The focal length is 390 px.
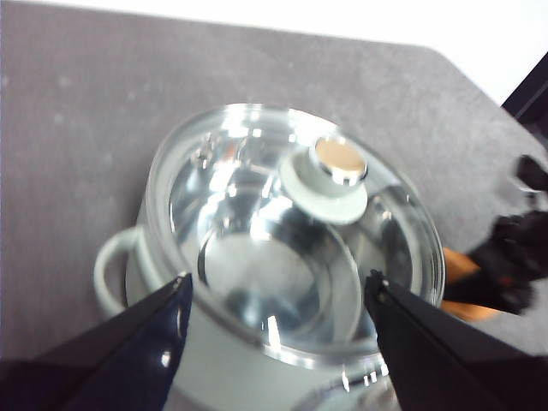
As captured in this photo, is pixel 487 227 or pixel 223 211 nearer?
pixel 223 211

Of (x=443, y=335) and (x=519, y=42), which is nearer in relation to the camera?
(x=443, y=335)

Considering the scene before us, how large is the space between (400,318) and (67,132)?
47.1cm

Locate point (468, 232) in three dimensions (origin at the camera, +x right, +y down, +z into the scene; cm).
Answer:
(29.1, 4.1, 60.4)

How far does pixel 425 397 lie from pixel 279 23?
0.867 meters

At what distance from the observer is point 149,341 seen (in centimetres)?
9.6

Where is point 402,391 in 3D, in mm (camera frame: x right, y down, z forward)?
(33, 51, 106)

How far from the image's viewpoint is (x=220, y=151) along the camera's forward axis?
34.1 centimetres

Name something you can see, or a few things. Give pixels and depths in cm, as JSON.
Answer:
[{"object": "knob", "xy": [330, 175], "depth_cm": 26.0}, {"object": "lid", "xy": [258, 206], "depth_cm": 40.8}]

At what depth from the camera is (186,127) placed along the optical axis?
32.0 centimetres

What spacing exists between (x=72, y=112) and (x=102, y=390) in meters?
0.490

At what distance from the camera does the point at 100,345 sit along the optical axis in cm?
8.4

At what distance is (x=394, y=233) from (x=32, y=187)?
0.364m

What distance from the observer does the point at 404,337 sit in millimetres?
103

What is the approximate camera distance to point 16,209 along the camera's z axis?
37.7cm

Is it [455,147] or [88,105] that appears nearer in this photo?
[88,105]

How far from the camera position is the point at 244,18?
0.796 m

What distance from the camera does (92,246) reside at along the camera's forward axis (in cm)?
37.9
